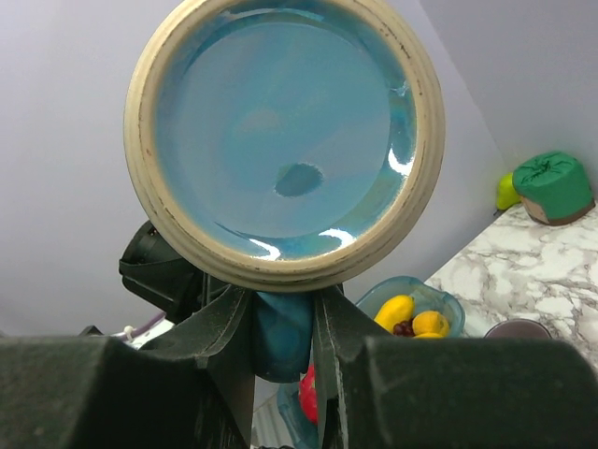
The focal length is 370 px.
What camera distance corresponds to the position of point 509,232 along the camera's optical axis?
0.801 m

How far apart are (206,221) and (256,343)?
0.046 m

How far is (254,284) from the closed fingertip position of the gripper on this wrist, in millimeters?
57

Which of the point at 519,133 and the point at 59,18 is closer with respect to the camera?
the point at 59,18

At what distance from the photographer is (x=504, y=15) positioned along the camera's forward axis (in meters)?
0.629

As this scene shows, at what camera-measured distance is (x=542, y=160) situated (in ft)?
2.413

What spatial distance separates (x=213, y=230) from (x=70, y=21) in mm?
715

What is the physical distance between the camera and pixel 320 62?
8.8 centimetres

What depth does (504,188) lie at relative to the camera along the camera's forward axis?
859 millimetres

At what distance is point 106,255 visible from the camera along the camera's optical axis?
2.281ft

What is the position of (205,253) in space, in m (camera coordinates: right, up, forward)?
(-0.024, -0.007, 0.090)

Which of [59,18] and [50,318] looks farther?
[50,318]

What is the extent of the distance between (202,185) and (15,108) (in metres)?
0.716

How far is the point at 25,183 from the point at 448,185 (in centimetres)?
85.8

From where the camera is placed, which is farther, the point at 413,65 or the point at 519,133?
the point at 519,133

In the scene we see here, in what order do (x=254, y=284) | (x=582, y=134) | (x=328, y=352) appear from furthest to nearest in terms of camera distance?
1. (x=582, y=134)
2. (x=254, y=284)
3. (x=328, y=352)

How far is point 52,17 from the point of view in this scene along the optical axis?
1.948 ft

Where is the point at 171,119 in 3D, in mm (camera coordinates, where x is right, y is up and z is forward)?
(-31, 26, 88)

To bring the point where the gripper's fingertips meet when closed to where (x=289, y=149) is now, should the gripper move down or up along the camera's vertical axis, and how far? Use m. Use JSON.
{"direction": "up", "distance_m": 0.038}

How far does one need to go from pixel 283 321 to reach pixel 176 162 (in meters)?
0.056

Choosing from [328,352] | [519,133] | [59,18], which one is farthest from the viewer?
[519,133]

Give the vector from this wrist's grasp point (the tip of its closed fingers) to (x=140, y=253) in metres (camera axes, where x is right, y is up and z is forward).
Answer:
(-0.124, -0.002, 0.147)

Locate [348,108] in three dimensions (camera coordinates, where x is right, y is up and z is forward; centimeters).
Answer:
(1.1, 2.9, 9.0)

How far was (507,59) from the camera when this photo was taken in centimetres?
68.2

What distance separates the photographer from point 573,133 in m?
0.673

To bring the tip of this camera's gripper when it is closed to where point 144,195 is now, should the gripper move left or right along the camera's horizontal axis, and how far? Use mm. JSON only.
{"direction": "left", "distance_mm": 32}
